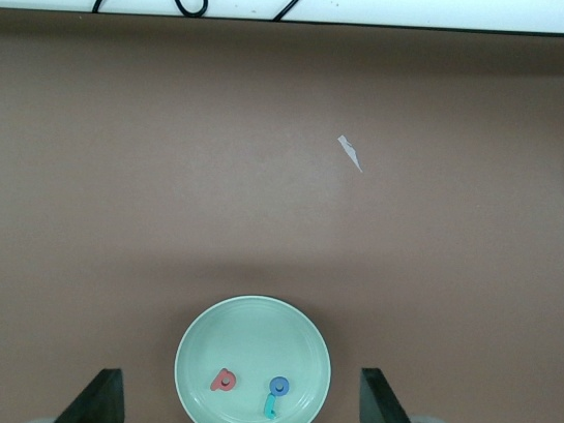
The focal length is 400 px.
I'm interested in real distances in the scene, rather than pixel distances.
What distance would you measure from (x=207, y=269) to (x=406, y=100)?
33.9 centimetres

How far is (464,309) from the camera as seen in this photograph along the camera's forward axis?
53.4 centimetres

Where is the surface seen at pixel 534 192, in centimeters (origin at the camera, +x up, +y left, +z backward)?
(2.4, -33.2, -53.7)

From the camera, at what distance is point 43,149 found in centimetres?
51.1

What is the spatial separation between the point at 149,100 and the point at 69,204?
170 mm

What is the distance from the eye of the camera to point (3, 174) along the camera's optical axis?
50.9 cm

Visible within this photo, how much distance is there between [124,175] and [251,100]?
0.191 metres

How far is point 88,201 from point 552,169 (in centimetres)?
60.9

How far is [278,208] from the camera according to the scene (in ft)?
1.720

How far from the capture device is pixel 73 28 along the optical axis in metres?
0.512

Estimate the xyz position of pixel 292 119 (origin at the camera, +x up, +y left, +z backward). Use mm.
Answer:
(119, -13, -524)

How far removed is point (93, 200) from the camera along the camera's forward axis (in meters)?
0.514

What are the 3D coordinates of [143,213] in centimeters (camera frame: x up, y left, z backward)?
(-0.3, 18.1, -51.7)

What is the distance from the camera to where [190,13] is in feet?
1.691

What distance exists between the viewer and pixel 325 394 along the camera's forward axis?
500mm

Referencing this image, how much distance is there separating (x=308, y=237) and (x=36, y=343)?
388mm

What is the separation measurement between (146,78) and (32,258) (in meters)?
0.279

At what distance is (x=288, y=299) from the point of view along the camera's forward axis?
20.69 inches
